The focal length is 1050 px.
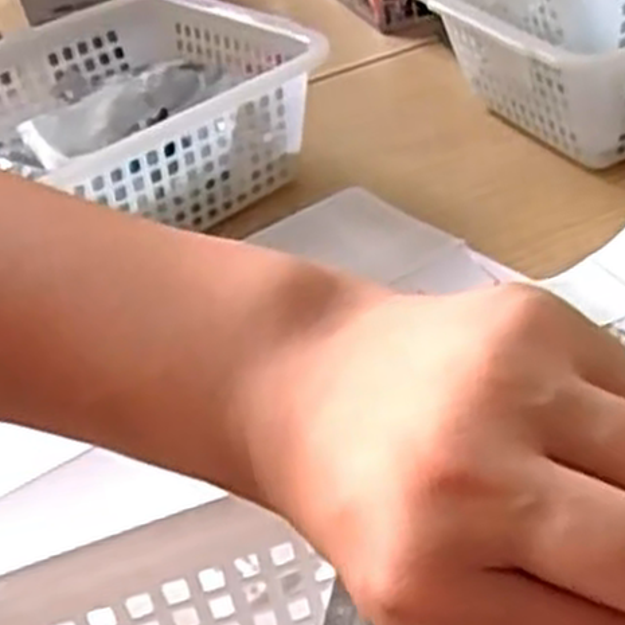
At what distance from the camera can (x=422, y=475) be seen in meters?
0.23

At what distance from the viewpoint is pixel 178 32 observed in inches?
29.34

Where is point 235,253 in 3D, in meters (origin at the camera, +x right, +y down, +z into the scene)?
(-0.022, -0.018, 0.320)

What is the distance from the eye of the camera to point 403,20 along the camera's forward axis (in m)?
0.87

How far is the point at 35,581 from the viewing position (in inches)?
12.69

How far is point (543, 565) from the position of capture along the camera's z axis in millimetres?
216

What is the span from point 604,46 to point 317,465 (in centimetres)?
39.7

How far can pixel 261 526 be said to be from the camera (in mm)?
331

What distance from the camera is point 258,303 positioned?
0.31 meters

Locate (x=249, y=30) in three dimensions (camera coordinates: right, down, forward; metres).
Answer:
(-0.039, -0.184, 0.699)

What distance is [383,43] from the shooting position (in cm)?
87.5

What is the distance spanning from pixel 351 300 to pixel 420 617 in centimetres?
10.7

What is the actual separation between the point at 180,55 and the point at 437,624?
58.6 centimetres

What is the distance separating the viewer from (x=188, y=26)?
74.0 cm

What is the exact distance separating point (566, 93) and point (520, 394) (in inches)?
16.37

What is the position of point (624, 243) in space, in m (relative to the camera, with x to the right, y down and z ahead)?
(0.168, -0.037, 0.550)
